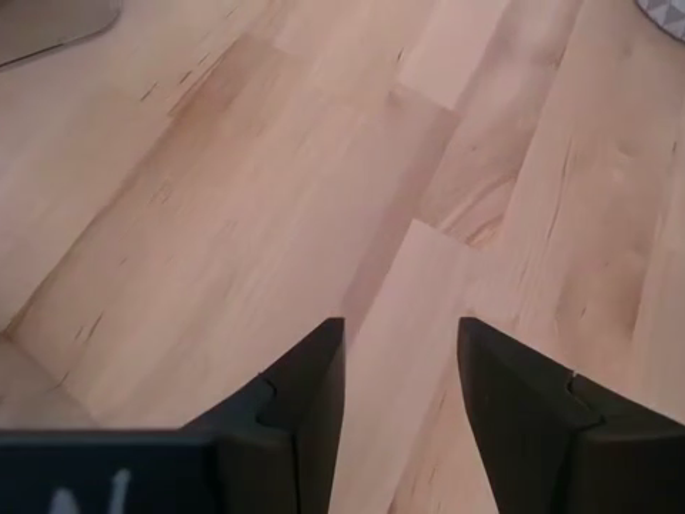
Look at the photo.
| pixel (257, 459) depth (from camera) | 4.6 centimetres |
| pixel (584, 336) depth (from camera) | 24.5 centimetres |
| pixel (537, 463) distance to camera | 6.6 centimetres |
| pixel (584, 336) to pixel (257, 459) dist | 24.5 centimetres |
| depth order pixel (668, 489) vs pixel (44, 323) - farther | pixel (44, 323) |
| viewer distance to pixel (647, 413) | 6.0 centimetres |
